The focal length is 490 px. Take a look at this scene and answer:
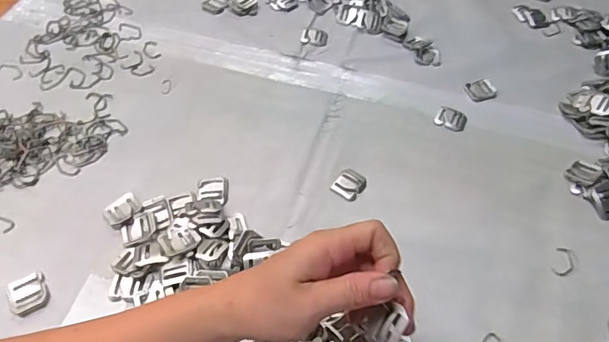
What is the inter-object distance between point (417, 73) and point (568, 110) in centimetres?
19.0

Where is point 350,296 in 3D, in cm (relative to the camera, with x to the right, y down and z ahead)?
(2.8, 7.6, 29.7)

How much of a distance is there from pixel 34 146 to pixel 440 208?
0.443 m

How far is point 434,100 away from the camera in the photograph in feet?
1.991

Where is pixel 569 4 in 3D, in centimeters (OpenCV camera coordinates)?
(40.3, -25.3, 74.4)

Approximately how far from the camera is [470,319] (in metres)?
0.441

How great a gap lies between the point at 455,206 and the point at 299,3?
1.272 ft

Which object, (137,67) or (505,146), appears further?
(137,67)

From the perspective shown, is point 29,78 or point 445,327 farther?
point 29,78

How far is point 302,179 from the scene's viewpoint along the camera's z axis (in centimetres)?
52.3

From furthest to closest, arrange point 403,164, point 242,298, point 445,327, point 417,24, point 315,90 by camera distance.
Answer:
point 417,24, point 315,90, point 403,164, point 445,327, point 242,298

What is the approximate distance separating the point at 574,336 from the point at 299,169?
0.302 meters

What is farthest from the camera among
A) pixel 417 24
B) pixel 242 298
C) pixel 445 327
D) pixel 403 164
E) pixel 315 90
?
pixel 417 24

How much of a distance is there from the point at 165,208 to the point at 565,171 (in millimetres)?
433

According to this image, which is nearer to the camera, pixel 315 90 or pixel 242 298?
pixel 242 298

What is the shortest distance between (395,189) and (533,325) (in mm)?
180

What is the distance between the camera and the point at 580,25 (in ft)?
2.326

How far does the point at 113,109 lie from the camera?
58.0 centimetres

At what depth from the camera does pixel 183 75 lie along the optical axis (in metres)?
0.623

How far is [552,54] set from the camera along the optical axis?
0.680 meters

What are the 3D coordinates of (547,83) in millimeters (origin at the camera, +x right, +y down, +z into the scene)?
(317, -114, 639)

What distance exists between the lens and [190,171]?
52.5 cm

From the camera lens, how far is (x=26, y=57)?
634mm
